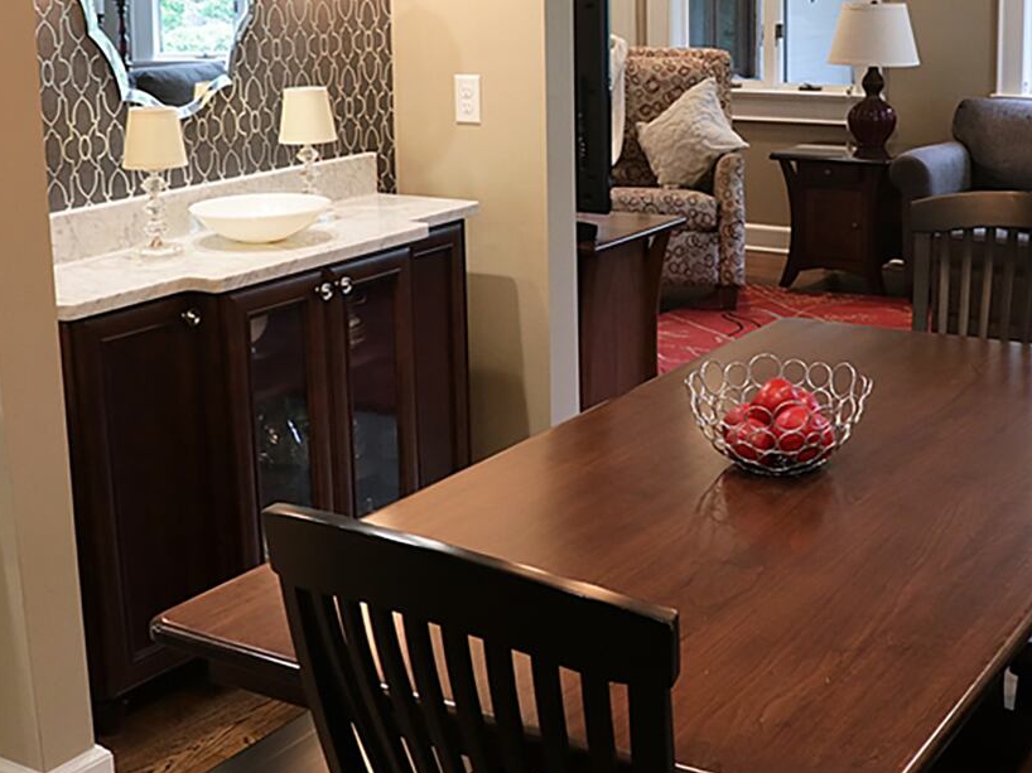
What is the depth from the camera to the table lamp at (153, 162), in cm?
341.2
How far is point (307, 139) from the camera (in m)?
3.811
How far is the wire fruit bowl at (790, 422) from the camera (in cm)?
234.0
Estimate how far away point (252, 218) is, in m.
3.557
